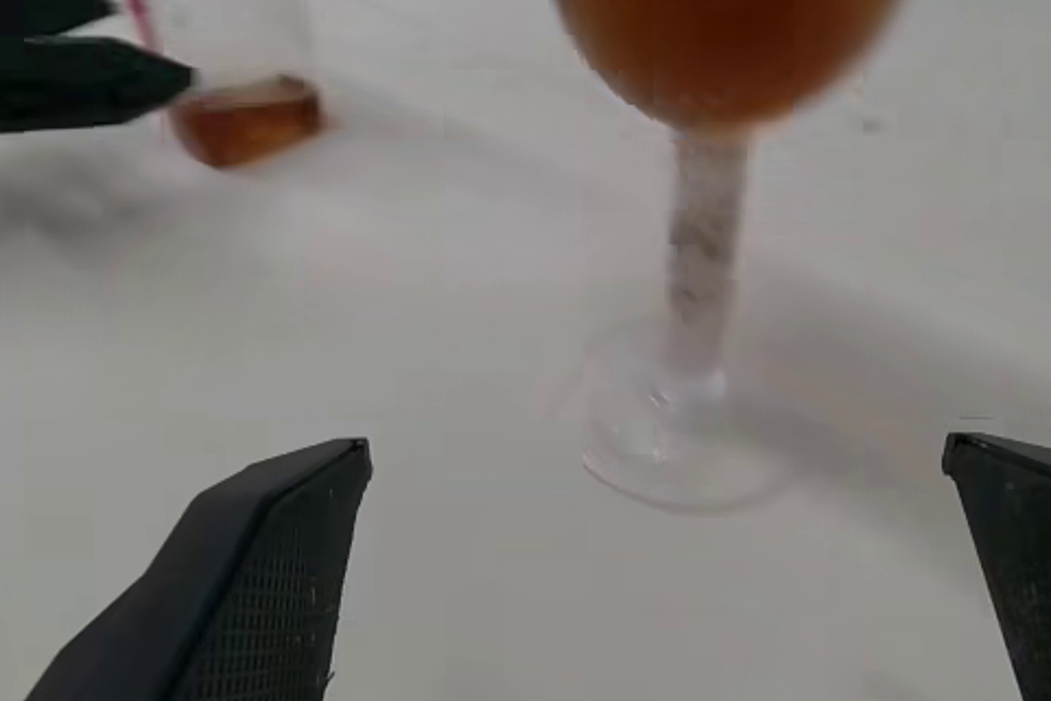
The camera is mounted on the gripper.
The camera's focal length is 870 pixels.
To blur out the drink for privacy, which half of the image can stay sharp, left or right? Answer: right
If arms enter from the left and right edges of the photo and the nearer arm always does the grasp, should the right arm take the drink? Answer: no
